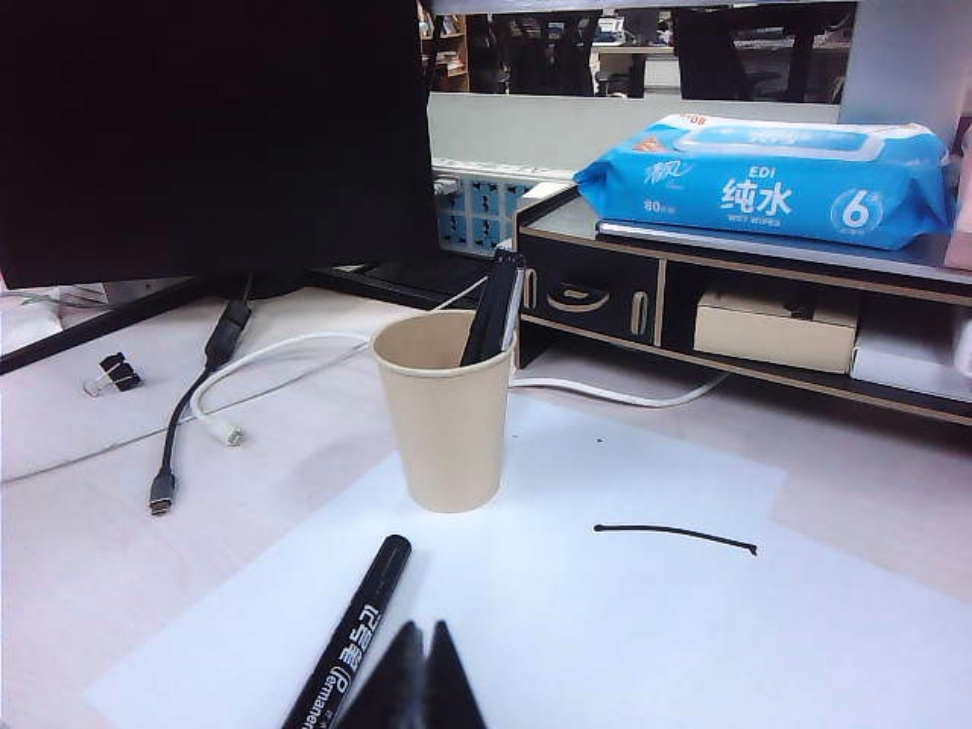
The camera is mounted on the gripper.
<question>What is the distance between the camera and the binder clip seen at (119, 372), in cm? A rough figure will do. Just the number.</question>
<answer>51</answer>
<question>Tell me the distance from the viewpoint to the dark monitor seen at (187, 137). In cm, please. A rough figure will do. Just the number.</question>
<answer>54</answer>
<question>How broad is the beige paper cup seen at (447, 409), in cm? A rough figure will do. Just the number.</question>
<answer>6</answer>
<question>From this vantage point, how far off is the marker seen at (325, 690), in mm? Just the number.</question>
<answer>264</answer>
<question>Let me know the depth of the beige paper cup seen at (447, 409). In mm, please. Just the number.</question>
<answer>338</answer>
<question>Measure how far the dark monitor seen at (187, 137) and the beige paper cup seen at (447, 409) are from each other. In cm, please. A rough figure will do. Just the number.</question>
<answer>35</answer>
